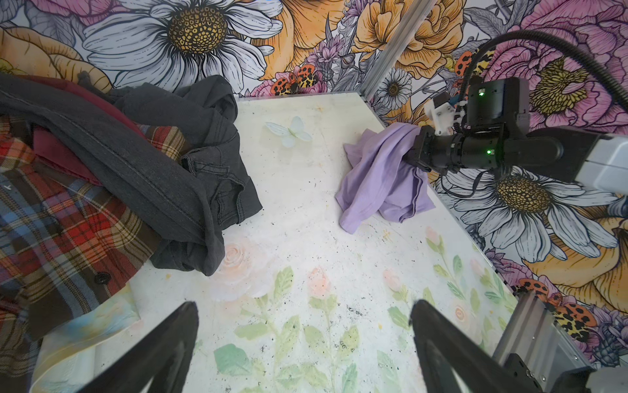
depth of point (432,261) ... 500 mm
point (478,272) rearward offset from the red-brown plaid cloth located at (68,231) ... 319 mm
the dark grey garment located at (163,170) z-depth ... 244 mm
